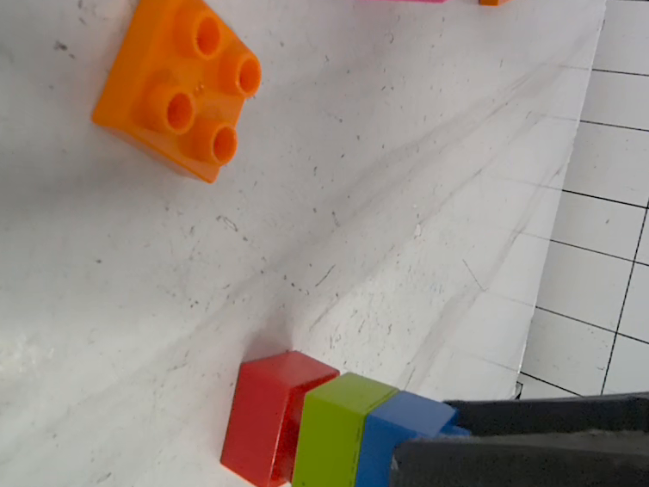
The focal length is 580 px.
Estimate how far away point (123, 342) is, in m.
0.137
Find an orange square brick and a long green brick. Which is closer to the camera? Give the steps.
Orange square brick: pixel (186, 75), depth ≈ 12.2 cm
Long green brick: pixel (341, 404), depth ≈ 17.2 cm
Compare the depths: 12.2 < 17.2
Closer to the camera: orange square brick
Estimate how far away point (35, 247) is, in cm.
11.1
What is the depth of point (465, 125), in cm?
32.5
